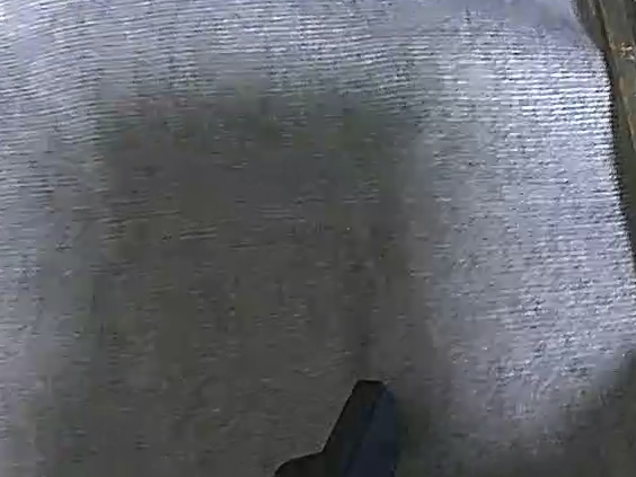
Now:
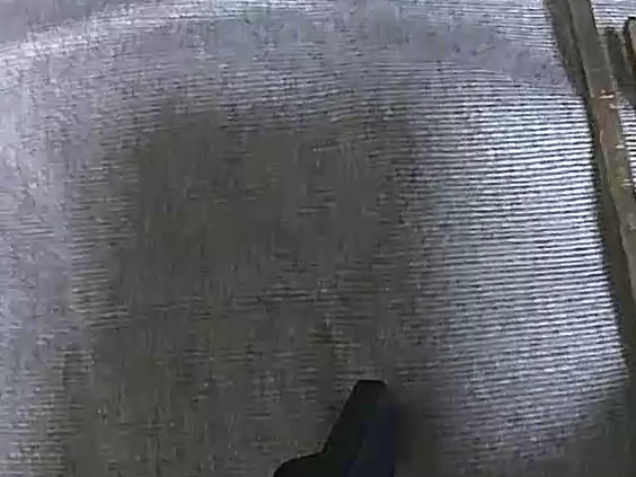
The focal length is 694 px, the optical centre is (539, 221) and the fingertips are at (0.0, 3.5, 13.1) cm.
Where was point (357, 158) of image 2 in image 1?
[388, 100]
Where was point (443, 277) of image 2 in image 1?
[469, 213]
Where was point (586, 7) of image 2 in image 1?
out of view
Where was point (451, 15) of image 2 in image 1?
out of view
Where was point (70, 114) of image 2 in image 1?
[104, 53]
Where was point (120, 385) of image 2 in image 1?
[146, 307]
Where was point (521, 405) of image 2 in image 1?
[544, 335]
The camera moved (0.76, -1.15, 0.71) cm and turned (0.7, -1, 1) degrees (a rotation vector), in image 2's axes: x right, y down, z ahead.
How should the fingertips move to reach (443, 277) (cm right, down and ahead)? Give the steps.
In image 1: (469, 213)
Lens distortion: small
With the camera's turn undone = (469, 213) rotated by (-0.7, 1, -1) degrees = (481, 223)
Shift in y = 223 − 277 = -54 px
Pixels from centre = 223 − 221 = 2 px
Depth = (focal length × move down − pixels from centre × move ahead) ÷ shift = (694 × (-1.15) − 2 × 0.71) ÷ (-54) = (-798.1 − 1.42) ÷ (-54) = -799.52 ÷ (-54) = 14.8 cm
Right of the camera = (x − centre x) × depth ÷ focal length = (443 − 539) × 14.8 ÷ 694 = -2.0 cm
Down from the camera = (y − centre y) × depth ÷ focal length = (277 − 221) × 14.8 ÷ 694 = 1.2 cm
From the fingertips = (right, down, depth) − fingertips = (-2.0, 1.2, 14.8) − (0.0, 3.5, 13.1) = (-2.0, -2.3, 1.7) cm
Would closing now pinch that exact spot? no
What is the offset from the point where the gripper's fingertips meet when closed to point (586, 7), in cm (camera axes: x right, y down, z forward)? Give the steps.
In image 1: out of view, so can't triangulate
Depth by eye ≈ 17.0 cm
Right of the camera ≈ 1.2 cm
Down from the camera ≈ -5.4 cm
From the fingertips = (right, down, depth) − fingertips = (1.2, -5.4, 17.0) − (0.0, 3.5, 13.1) = (1.2, -8.9, 3.9) cm
Would closing now pinch that exact spot? no
